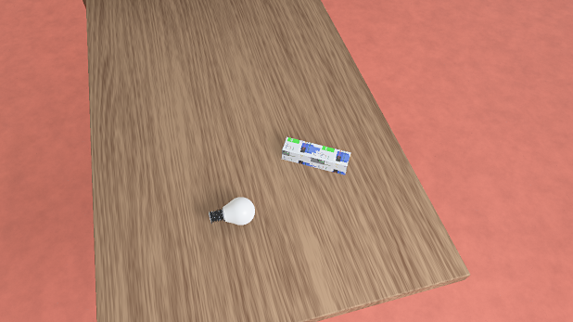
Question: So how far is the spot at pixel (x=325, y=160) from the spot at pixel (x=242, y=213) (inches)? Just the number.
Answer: 7.8

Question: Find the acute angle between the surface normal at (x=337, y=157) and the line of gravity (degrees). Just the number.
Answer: 0

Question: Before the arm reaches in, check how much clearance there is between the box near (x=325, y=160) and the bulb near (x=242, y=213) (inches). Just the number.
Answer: 5.0

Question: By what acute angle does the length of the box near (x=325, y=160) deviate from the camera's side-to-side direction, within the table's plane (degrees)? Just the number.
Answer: 16

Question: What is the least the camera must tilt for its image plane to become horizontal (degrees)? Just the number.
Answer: 35

